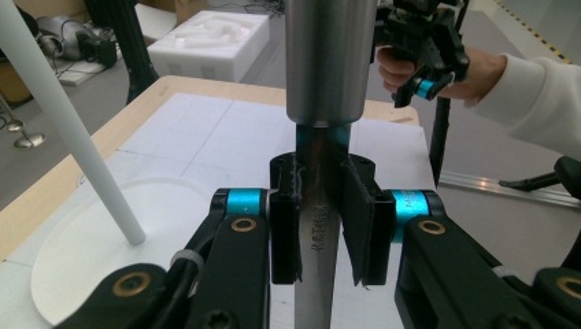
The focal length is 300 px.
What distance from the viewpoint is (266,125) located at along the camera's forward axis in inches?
21.57

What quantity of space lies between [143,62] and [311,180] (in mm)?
1438

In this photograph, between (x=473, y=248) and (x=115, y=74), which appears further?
(x=115, y=74)

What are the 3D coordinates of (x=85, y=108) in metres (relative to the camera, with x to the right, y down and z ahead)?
(-1.188, -0.322, 1.710)

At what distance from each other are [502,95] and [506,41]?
2.997m

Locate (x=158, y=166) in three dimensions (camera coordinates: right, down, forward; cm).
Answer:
(-20.5, 0.3, 46.0)

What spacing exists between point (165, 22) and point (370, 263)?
2644 mm

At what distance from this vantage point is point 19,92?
1.682 m

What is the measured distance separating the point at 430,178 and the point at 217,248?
0.460 meters

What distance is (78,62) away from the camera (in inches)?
80.79

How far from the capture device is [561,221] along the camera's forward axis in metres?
1.196

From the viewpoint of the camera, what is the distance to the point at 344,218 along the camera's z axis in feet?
0.316

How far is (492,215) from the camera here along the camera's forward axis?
3.943 ft

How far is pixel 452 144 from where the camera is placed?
1.543 metres

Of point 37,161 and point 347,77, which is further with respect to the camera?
point 37,161

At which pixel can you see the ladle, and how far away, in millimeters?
(318, 226), 100 millimeters

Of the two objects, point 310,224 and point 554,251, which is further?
point 554,251

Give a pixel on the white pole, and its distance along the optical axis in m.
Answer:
[67, 124], 0.233 m

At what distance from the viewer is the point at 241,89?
2.159 feet
